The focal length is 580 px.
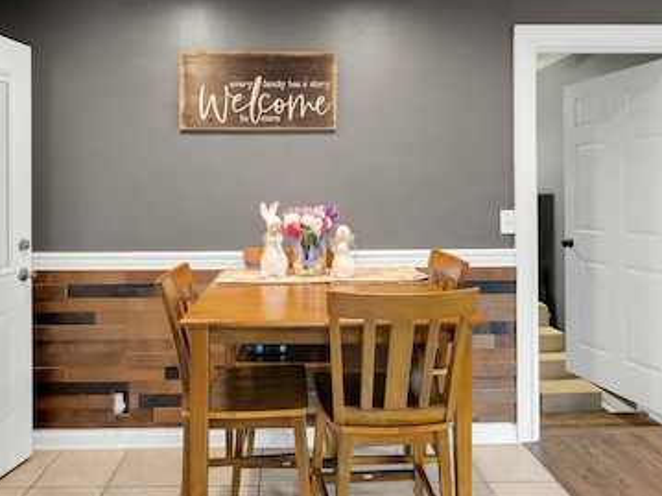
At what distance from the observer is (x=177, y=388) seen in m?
2.90

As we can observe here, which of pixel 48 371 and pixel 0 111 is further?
pixel 48 371

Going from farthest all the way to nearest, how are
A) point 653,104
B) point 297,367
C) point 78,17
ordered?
point 653,104 > point 78,17 > point 297,367

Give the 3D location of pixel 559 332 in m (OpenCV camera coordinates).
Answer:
(1.54, 0.56, 4.11)

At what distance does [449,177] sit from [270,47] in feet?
3.66

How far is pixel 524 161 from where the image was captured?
2924 millimetres

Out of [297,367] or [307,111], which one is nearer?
[297,367]

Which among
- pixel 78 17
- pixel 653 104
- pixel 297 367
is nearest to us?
pixel 297 367

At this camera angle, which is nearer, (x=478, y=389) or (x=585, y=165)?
(x=478, y=389)

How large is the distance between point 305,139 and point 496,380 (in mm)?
1547

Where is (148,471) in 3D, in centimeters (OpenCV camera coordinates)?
(-84, 101, 270)

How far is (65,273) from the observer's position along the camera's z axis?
2806mm

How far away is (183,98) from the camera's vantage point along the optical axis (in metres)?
2.78

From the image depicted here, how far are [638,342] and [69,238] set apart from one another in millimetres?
3168

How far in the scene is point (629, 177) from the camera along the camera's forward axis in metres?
3.44

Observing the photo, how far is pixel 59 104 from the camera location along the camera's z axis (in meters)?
2.75

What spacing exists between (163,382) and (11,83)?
1.58m

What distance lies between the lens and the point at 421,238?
116 inches

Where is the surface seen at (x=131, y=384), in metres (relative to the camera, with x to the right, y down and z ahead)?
(-1.00, 0.67, 2.89)

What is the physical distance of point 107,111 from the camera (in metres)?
2.77

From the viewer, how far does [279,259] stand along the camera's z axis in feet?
8.14

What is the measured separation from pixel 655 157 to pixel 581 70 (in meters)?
1.11

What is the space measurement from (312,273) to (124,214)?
1.04m
